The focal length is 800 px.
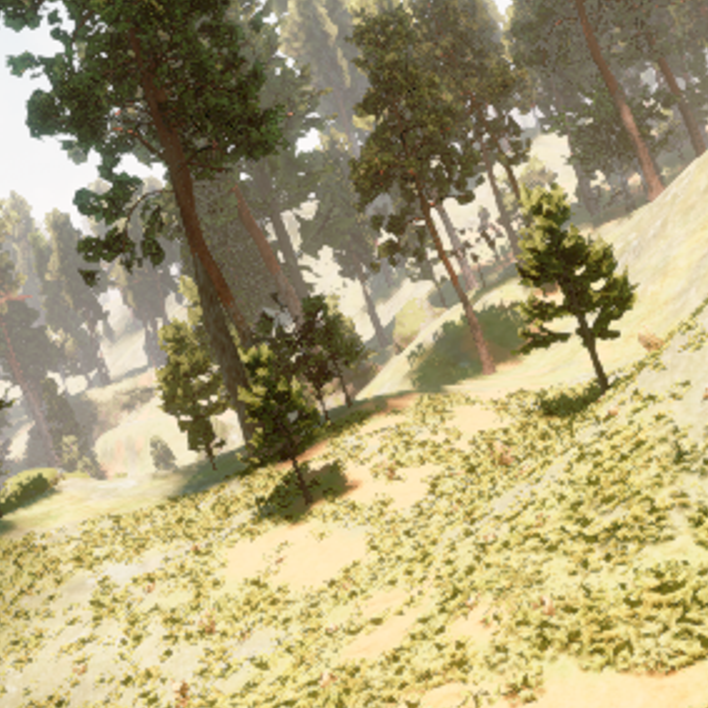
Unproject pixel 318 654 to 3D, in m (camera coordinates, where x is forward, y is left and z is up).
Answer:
(20.96, 1.01, -7.29)

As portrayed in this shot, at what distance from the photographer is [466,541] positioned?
22032mm

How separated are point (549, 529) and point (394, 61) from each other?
38.3 meters

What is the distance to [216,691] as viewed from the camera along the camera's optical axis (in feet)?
71.6

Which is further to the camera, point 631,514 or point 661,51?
point 661,51

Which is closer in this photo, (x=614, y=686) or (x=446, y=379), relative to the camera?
(x=614, y=686)

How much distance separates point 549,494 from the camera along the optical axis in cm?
2072

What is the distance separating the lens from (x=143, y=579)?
29153 millimetres

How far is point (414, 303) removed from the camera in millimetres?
77288

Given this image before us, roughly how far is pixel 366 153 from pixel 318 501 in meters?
26.1

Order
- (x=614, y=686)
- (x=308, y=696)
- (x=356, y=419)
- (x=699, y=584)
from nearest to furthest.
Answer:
(x=614, y=686), (x=699, y=584), (x=308, y=696), (x=356, y=419)

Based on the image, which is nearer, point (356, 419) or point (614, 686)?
point (614, 686)

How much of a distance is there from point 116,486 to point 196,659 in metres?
22.2

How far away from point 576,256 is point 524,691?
2068 cm

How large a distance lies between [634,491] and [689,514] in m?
1.48

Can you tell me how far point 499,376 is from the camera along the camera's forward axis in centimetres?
5012

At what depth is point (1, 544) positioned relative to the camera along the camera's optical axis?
35.1 m

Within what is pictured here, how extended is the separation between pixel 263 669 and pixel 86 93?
23.6 metres

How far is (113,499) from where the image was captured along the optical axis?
41181 mm

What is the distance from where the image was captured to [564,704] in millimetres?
14435

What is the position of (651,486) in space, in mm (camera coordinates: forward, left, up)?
(18196, -6199, -2656)

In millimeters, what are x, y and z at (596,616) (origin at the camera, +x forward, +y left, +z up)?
(15790, -4301, -4638)

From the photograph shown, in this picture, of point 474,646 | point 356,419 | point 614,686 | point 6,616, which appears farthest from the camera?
point 356,419
